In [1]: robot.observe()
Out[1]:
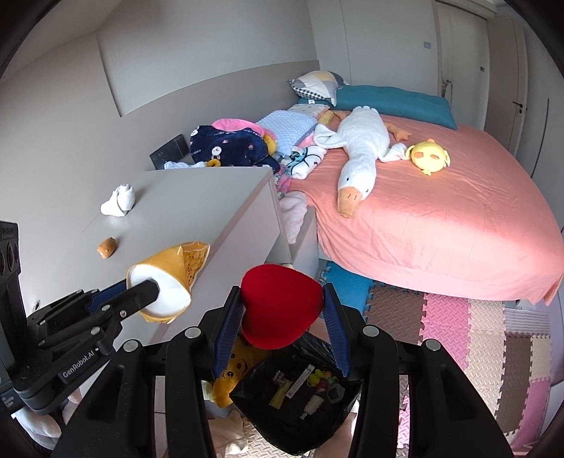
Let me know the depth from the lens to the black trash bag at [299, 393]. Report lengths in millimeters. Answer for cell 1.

671 mm from the camera.

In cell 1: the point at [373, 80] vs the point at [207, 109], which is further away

The point at [373, 80] is the more distant one.

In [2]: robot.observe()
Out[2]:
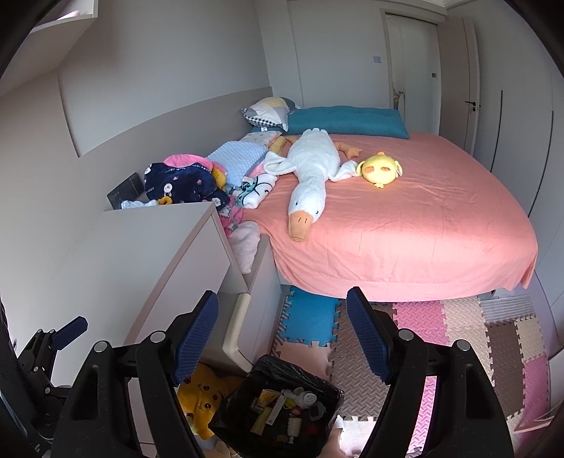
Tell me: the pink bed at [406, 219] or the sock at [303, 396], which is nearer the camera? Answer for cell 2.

Going with the sock.

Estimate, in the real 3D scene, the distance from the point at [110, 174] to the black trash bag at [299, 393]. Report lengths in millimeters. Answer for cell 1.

Estimated: 1012 mm.

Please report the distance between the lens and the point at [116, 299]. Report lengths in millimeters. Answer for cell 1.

About 113 mm.

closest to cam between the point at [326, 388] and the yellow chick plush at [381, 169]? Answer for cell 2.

Looks like the point at [326, 388].

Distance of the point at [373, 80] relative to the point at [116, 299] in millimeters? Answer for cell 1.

Around 2957 mm.

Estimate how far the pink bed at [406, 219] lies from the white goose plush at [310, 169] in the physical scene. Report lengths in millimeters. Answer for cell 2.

456 mm

